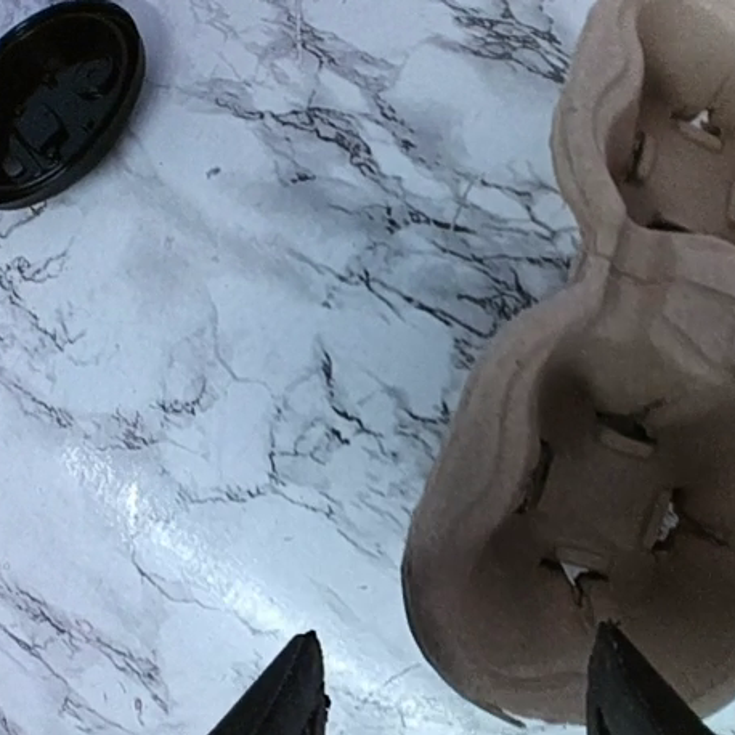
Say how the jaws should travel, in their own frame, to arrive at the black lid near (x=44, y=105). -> The hand-frame displacement from the fingertips to the black lid near (x=44, y=105) is 159 millimeters to the left, 116 millimeters up and 128 millimeters forward.
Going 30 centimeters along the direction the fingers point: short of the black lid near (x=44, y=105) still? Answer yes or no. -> No
